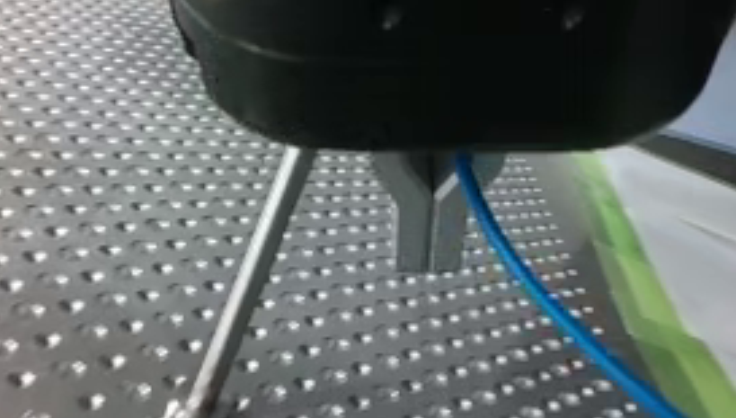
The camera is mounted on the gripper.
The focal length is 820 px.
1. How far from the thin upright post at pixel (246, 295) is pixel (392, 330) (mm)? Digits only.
116
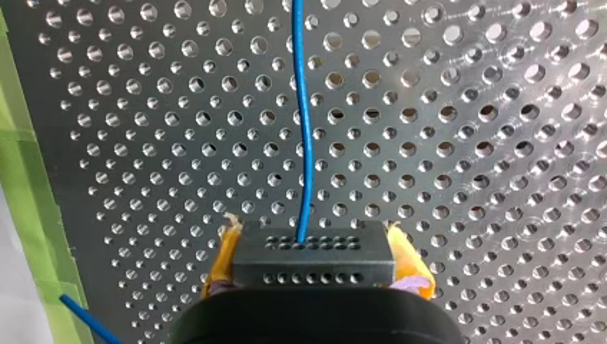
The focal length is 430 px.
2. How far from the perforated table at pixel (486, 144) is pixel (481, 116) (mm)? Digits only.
17
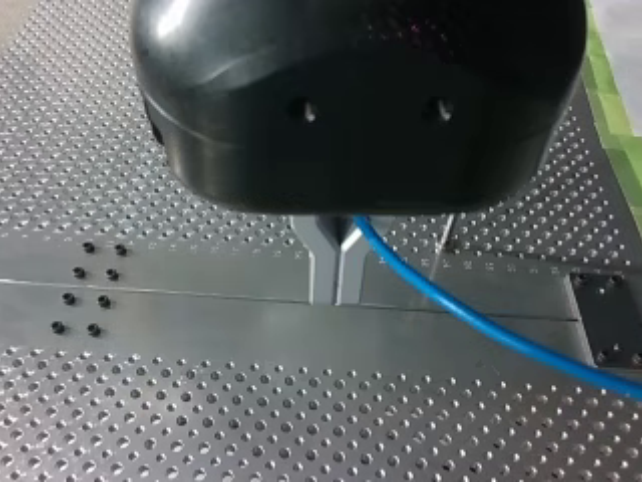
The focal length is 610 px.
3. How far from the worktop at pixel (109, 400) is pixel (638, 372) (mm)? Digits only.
425
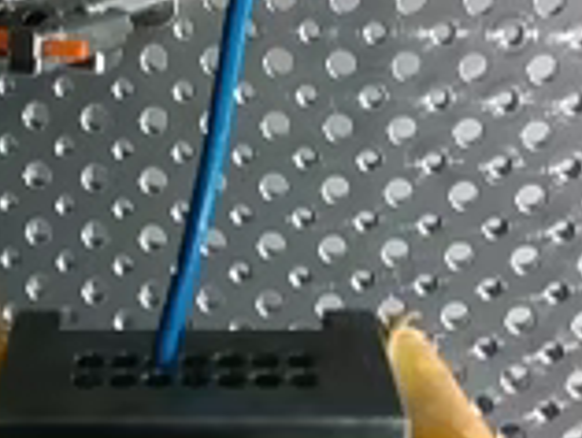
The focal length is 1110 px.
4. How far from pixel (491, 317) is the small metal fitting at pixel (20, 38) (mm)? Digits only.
216
